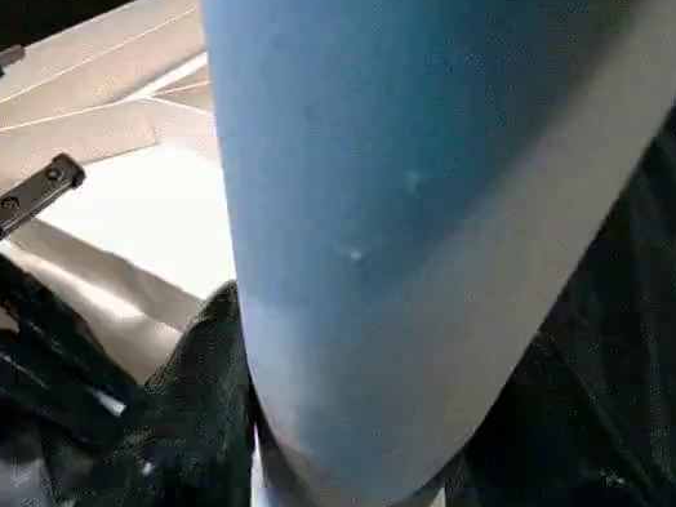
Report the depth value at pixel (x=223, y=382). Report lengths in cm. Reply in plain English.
The camera sees pixel (x=223, y=382) at a depth of 7.2 centimeters.

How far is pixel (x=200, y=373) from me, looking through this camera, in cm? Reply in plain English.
In camera coordinates, pixel (x=200, y=373) has a depth of 7.2 centimeters.

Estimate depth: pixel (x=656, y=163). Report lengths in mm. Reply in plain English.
Relative to the camera, pixel (x=656, y=163) sits at a depth of 351 millimeters.

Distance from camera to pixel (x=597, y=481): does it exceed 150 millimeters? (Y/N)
N

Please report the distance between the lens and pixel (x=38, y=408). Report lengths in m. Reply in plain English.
The depth of pixel (x=38, y=408) is 0.193 meters.

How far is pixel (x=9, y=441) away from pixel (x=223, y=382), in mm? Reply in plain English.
A string stretched from pixel (x=9, y=441) to pixel (x=223, y=382) would measure 183 millimeters.

